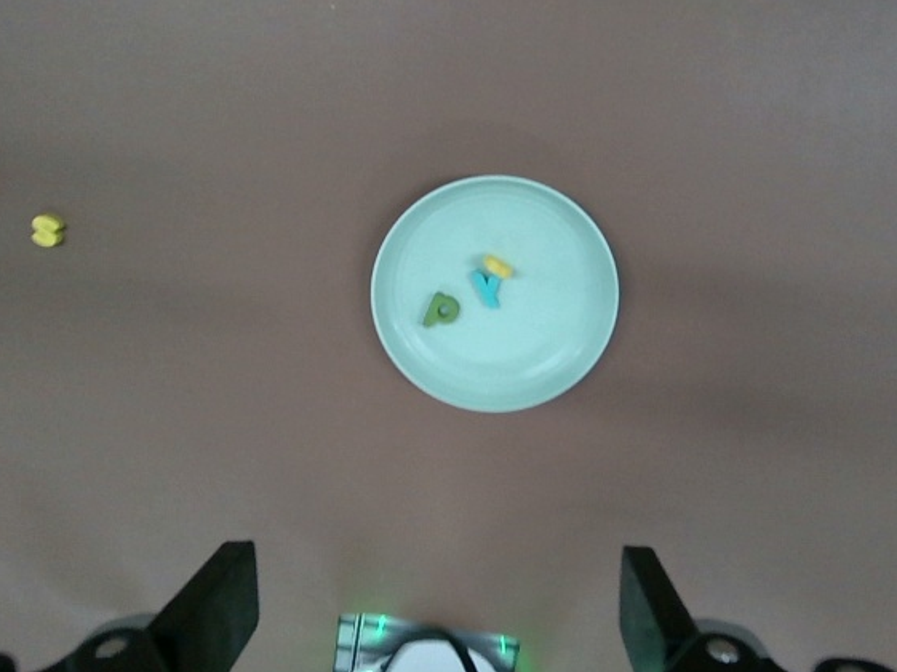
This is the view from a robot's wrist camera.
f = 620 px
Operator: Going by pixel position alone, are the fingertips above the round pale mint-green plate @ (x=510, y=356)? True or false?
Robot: False.
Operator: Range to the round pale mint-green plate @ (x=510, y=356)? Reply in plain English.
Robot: Maybe 536 millimeters.
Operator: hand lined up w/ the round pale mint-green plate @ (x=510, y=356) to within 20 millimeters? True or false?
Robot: false
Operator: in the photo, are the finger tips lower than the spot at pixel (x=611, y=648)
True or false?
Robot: False.
